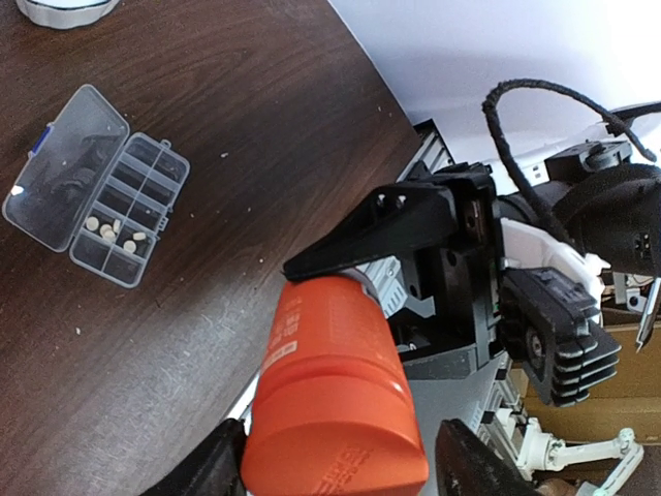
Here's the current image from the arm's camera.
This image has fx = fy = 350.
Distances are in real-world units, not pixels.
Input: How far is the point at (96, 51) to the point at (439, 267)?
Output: That's roughly 36.9 cm.
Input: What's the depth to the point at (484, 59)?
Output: The camera is 50.4 cm from the point at (484, 59).
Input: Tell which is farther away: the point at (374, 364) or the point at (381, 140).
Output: I think the point at (381, 140).
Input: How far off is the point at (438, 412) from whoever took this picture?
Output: 54.0 cm or so.
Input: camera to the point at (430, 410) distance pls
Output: Somewhere near 52.3 cm.
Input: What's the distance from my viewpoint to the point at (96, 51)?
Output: Estimated at 24.5 cm.
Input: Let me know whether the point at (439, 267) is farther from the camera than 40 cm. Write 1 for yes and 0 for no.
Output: 0
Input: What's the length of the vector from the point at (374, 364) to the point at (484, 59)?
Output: Best guess: 60.6 cm.
